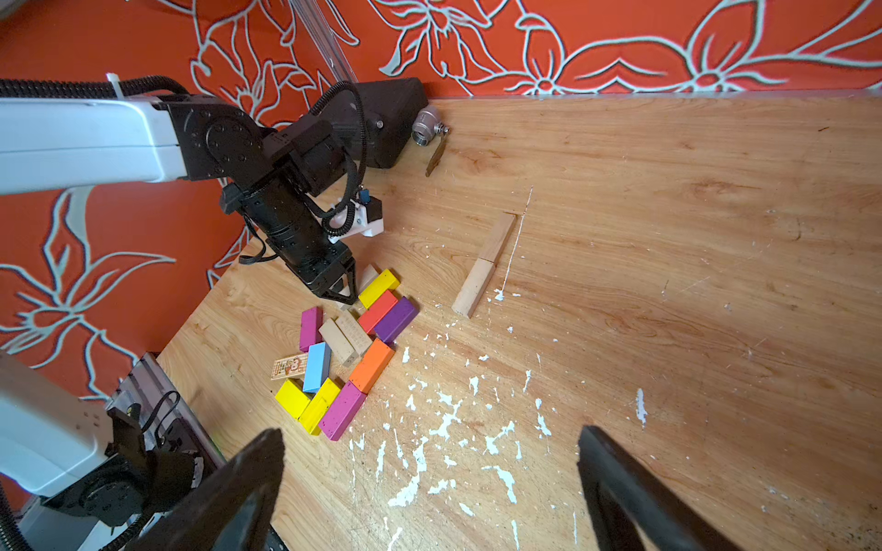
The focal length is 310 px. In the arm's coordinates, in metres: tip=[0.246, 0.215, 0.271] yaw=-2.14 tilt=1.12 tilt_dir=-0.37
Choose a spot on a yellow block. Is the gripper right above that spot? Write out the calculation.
Yellow block: at (387, 282)
Going straight down, the gripper lands at: (534, 486)
Offset right in the picture ≈ -0.167 m
Offset up in the picture ≈ 0.235 m
Picture right, in the arm's axes = (cos(yaw), sin(yaw)) = (cos(-2.14), sin(-2.14)) = (-0.539, -0.842)
Picture up, in the arm's axes = (-sin(yaw), cos(yaw)) = (0.842, -0.539)
Move = offset right × picture right + offset up × picture up = -0.167 × (-0.539, -0.842) + 0.235 × (0.842, -0.539) = (0.288, 0.014) m
New position = tip + move = (0.246, 0.215) + (0.288, 0.014) = (0.534, 0.229) m
Length of the move = √(0.288² + 0.014²) = 0.288 m
Lined up (within 0.02 m)? 0.288 ≥ 0.02, so no
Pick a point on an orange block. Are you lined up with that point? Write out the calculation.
Orange block: at (378, 354)
Going straight down, the gripper lands at: (534, 486)
Offset right in the picture ≈ -0.171 m
Offset up in the picture ≈ 0.134 m
Picture right, in the arm's axes = (cos(yaw), sin(yaw)) = (cos(-2.14), sin(-2.14)) = (-0.539, -0.842)
Picture up, in the arm's axes = (-sin(yaw), cos(yaw)) = (0.842, -0.539)
Move = offset right × picture right + offset up × picture up = -0.171 × (-0.539, -0.842) + 0.134 × (0.842, -0.539) = (0.205, 0.072) m
New position = tip + move = (0.246, 0.215) + (0.205, 0.072) = (0.451, 0.287) m
Length of the move = √(0.205² + 0.072²) = 0.217 m
Lined up (within 0.02 m)? 0.217 ≥ 0.02, so no
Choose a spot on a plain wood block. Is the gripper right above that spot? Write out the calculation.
Plain wood block: at (470, 295)
Going straight down, the gripper lands at: (534, 486)
Offset right in the picture ≈ -0.045 m
Offset up in the picture ≈ 0.192 m
Picture right, in the arm's axes = (cos(yaw), sin(yaw)) = (cos(-2.14), sin(-2.14)) = (-0.539, -0.842)
Picture up, in the arm's axes = (-sin(yaw), cos(yaw)) = (0.842, -0.539)
Move = offset right × picture right + offset up × picture up = -0.045 × (-0.539, -0.842) + 0.192 × (0.842, -0.539) = (0.186, -0.066) m
New position = tip + move = (0.246, 0.215) + (0.186, -0.066) = (0.432, 0.149) m
Length of the move = √(0.186² + (-0.066)²) = 0.197 m
Lined up (within 0.02 m)? 0.197 ≥ 0.02, so no
